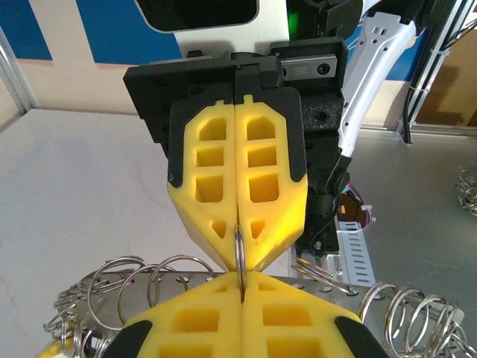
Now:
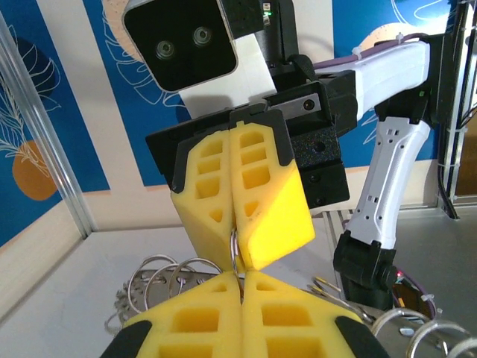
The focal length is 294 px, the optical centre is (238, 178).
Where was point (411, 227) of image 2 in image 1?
[368, 146]
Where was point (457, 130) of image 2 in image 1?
[439, 51]
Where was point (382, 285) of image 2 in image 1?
[334, 190]
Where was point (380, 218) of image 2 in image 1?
[346, 124]
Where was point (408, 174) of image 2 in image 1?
[385, 84]
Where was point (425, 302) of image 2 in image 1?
[364, 211]
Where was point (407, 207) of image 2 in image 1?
[368, 127]
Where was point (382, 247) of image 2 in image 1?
[342, 153]
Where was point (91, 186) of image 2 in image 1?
[27, 52]
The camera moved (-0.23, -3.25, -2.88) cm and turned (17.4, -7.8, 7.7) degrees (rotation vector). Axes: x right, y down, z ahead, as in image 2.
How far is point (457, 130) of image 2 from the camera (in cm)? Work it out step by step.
Same point in image 1: (439, 51)
Lens distortion: small
Without the rotation = (439, 51) rotated by (-17.4, 7.8, -7.7) degrees = (466, 112)
Parallax in y = 112 − 130 = -18 px
Pixels from centre = 112 − 178 = -66 px
Depth = (focal length × move down − pixels from centre × move ahead) ÷ parallax = (294 × (-3.25) − (-66) × (-2.88)) ÷ (-18) = (-955.5 − 190.08) ÷ (-18) = -1145.58 ÷ (-18) = 63.6 cm
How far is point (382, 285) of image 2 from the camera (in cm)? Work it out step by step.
Same point in image 1: (334, 190)
Lens distortion: small
Without the rotation = (334, 190) rotated by (-17.4, 7.8, -7.7) degrees = (395, 269)
Parallax in y = 269 − 285 = -16 px
Pixels from centre = 269 − 178 = 91 px
Depth = (focal length × move down − pixels from centre × move ahead) ÷ parallax = (294 × (-3.25) − 91 × (-2.88)) ÷ (-16) = (-955.5 − (-262.08)) ÷ (-16) = -693.42 ÷ (-16) = 43.3 cm
